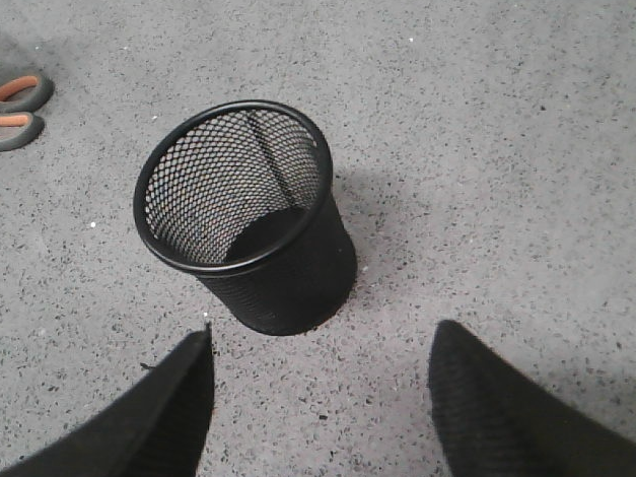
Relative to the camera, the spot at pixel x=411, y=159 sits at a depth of 0.311 m.
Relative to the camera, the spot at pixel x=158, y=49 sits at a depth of 0.417 m.
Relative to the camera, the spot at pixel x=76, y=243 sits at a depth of 0.335 m.
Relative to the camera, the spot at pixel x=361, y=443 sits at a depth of 0.240 m.
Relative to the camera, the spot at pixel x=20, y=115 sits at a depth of 0.401 m.
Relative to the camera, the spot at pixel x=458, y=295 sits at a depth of 0.263 m.
